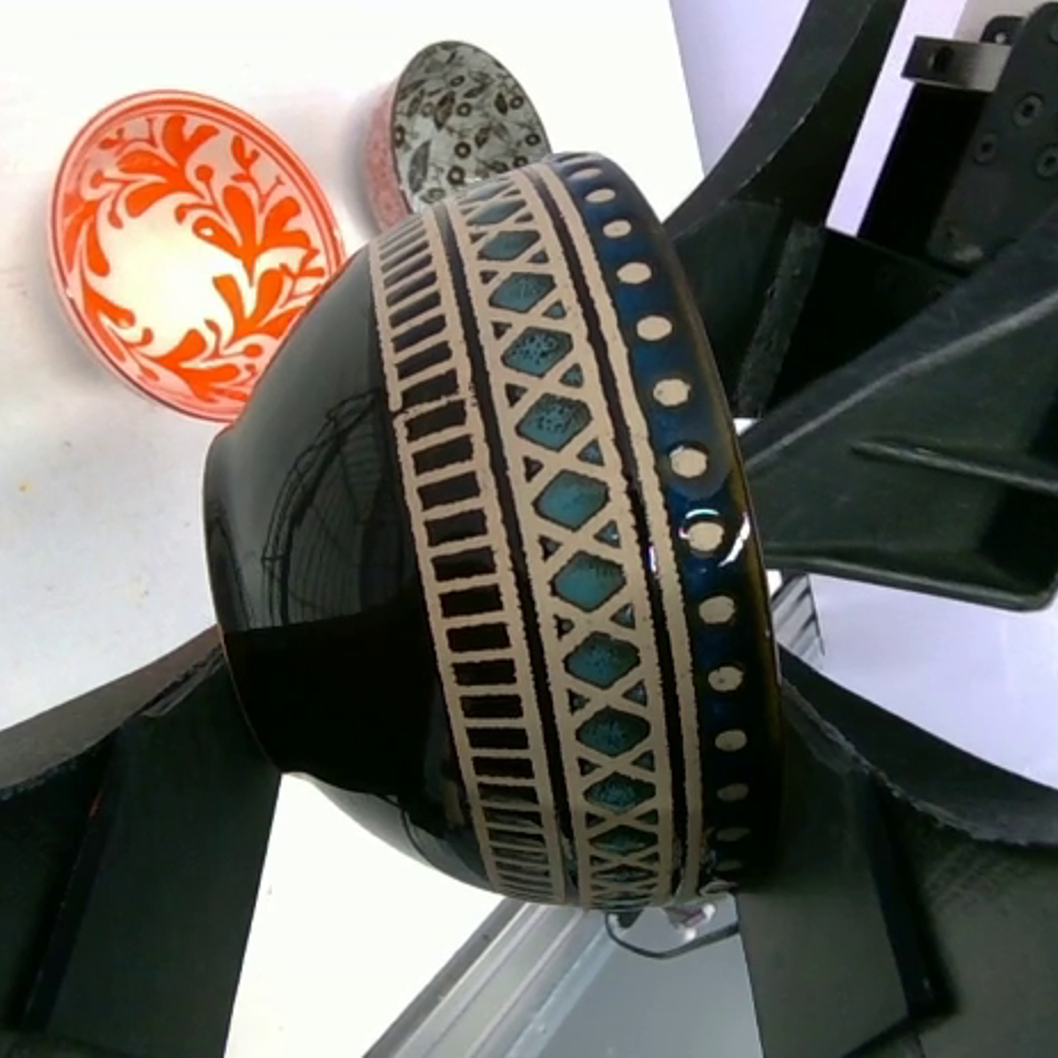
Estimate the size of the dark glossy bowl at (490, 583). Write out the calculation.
Real span ≈ 8.6 cm
Edge pixels: (412, 217), (556, 901)
Apparent span = sqrt((556 - 412)^2 + (901 - 217)^2) = 699 px
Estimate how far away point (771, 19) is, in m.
0.68
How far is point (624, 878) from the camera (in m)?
0.10
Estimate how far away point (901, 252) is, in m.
0.20
